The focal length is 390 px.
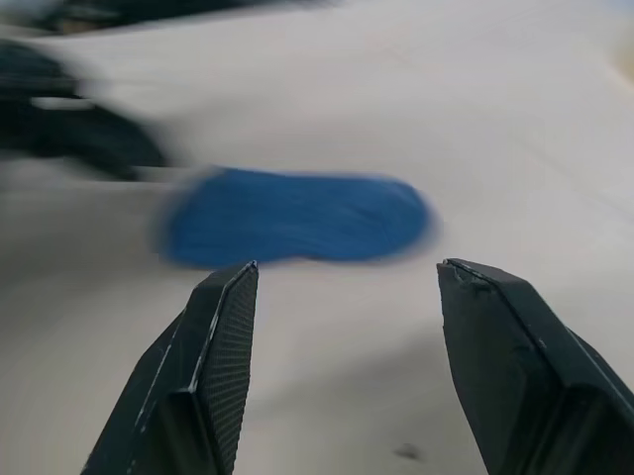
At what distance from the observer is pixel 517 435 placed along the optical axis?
0.06 metres

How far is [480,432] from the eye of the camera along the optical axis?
73 millimetres

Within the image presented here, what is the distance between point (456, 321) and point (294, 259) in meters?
0.14

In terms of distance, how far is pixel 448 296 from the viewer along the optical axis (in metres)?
0.10

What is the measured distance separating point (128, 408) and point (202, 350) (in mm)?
13

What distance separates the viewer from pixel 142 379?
6.1 centimetres

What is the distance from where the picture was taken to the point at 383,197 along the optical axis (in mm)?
252

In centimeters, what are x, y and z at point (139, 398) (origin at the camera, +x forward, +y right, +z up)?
(5.8, -2.6, -2.4)

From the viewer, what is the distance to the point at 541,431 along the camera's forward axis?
0.200ft

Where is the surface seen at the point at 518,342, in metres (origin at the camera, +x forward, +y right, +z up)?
(0.064, 0.034, -0.017)

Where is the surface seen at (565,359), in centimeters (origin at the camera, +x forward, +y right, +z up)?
(6.0, 4.0, -1.9)

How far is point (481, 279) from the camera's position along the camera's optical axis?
0.08 metres

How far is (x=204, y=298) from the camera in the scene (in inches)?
2.88

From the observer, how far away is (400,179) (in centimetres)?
27.0

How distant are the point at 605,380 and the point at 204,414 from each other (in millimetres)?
62
